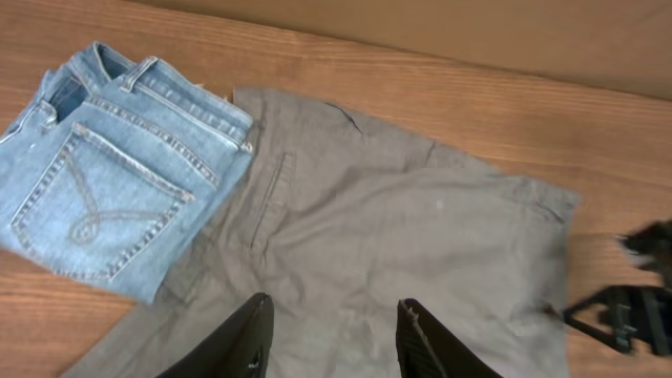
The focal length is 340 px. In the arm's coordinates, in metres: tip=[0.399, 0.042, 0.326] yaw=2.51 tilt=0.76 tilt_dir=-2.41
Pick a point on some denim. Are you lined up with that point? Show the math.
Denim: pixel (127, 150)
Spot straight below the gripper: (281, 292)
Offset right in the picture ≈ -0.184 m
Offset up in the picture ≈ 0.153 m
Picture right, in the arm's axes = (cos(yaw), sin(yaw)) = (cos(2.51), sin(2.51)) = (-0.807, 0.590)
Picture up, in the arm's axes = (-sin(yaw), cos(yaw)) = (-0.590, -0.807)
Move = offset right · picture right + offset up · picture up = -0.184 · (-0.807, 0.590) + 0.153 · (-0.590, -0.807) = (0.058, -0.232) m
Goal = tip + move = (0.399, 0.042) + (0.058, -0.232) = (0.457, -0.190) m
Length of the move = √(0.058² + (-0.232)²) = 0.239 m
Lined up (within 0.02 m)? 0.239 ≥ 0.02, so no
